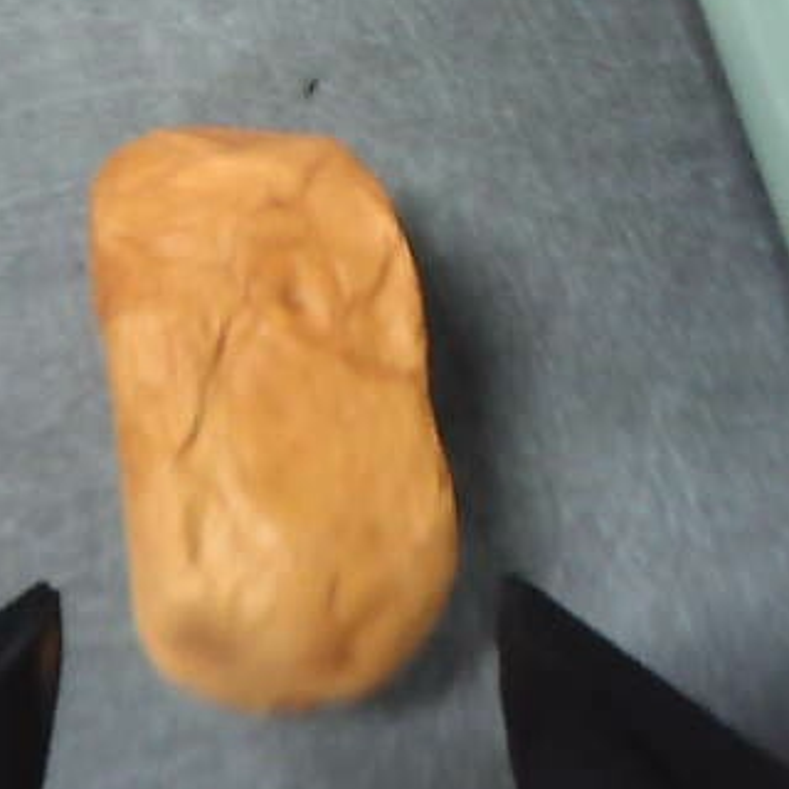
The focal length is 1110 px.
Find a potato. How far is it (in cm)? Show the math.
Pixel: (272, 410)
Edge pixels: (240, 128), (313, 705)
Apparent size = sqrt((313 - 240)**2 + (705 - 128)**2) = 582 px
Real size ~ 8.6 cm
Distance = focal length * real size / apparent size = 1110 * 8.6 / 582 = 16.4 cm
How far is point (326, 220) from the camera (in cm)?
16.2
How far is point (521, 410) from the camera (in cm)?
20.0
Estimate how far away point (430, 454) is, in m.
0.155
